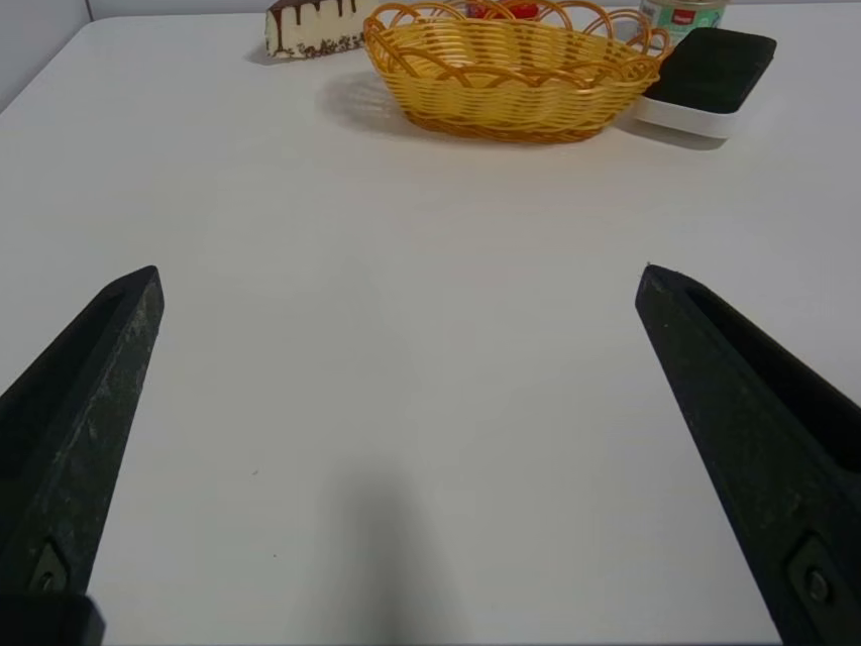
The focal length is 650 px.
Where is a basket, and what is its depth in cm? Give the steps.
Position in the image: (496, 77)
Edge pixels: (377, 70), (658, 70)
Size in pixels = 658 − 377 = 281 px
Actual size ≈ 16.4 cm
Distance = focal length × actual size / size in pixels = 650 × 16.4 / 281 = 37.9 cm
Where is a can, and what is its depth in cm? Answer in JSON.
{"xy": [684, 4], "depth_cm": 48.4}
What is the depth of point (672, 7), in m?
0.486
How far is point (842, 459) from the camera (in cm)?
8.0
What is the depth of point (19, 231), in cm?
34.8
